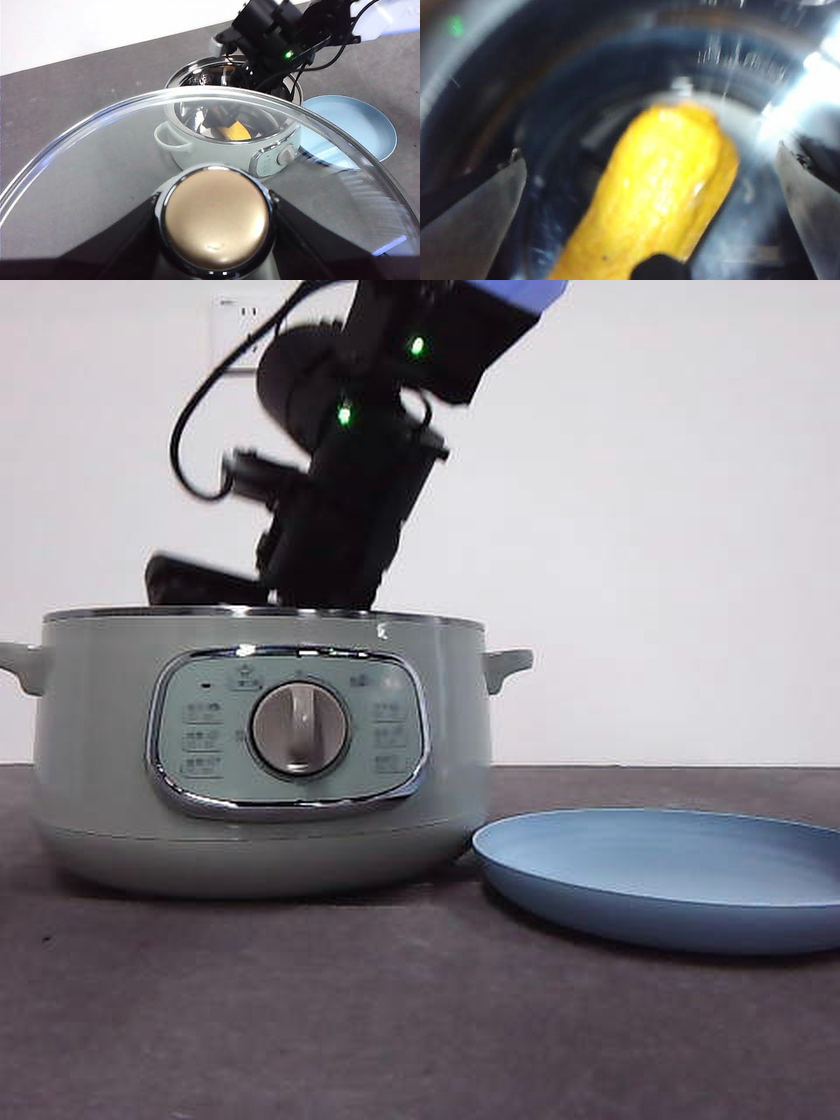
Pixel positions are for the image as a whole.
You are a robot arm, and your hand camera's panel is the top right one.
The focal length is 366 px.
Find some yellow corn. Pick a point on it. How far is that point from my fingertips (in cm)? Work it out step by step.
Where the fingertips would meet: at (654, 159), depth ≈ 13.4 cm
Yellow corn: at (663, 187), depth ≈ 11.3 cm
Ahead = object depth − fingertip depth = 11.3 − 13.4 = -2.1 cm
Right of the fingertips ≈ 0.3 cm
Down from the fingertips ≈ 0.4 cm
Straight-line distance = √(ahead² + right² + down²) = √((-2.1)² + 0.3² + 0.4²) = 2.2 cm
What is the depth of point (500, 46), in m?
0.137
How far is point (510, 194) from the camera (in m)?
0.117
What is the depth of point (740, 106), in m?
0.174
